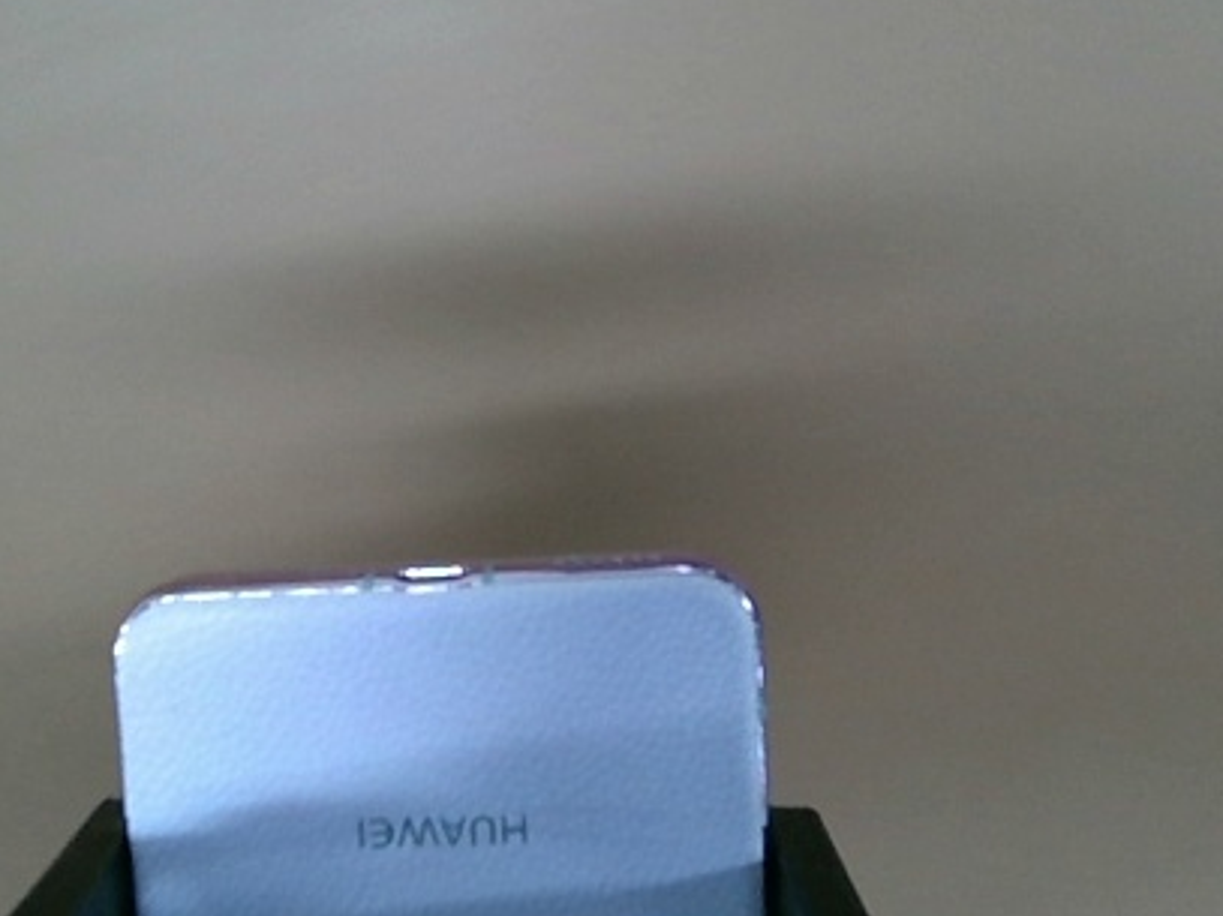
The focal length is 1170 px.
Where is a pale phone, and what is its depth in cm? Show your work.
Position in the image: (446, 803)
Opposite edges: (130, 841), (760, 833)
Size in pixels = √((760 − 130)² + (841 − 833)²) = 630 px
Real size ≈ 7.1 cm
Distance = focal length × real size ÷ size in pixels = 1170 × 7.1 ÷ 630 = 13.2 cm
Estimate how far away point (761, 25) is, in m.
0.310
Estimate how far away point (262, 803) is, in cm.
12.9
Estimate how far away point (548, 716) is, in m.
0.129
